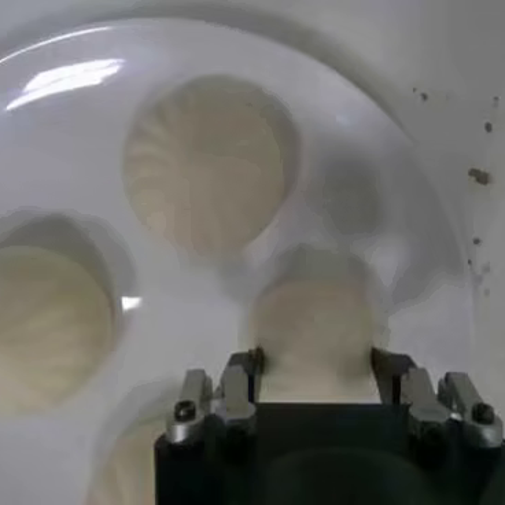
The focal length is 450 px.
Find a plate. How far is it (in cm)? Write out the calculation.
Position in the image: (4, 159)
Edge pixels: (46, 38), (169, 393)
Span in the image = √((169 - 46)² + (393 - 38)²) = 376 px
Actual span ≈ 18.7 cm
Depth = focal length · actual span / span in the image = 450 · 18.7 / 376 = 22.4 cm
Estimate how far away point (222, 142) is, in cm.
22.8
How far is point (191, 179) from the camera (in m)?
0.23
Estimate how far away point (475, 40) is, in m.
0.26
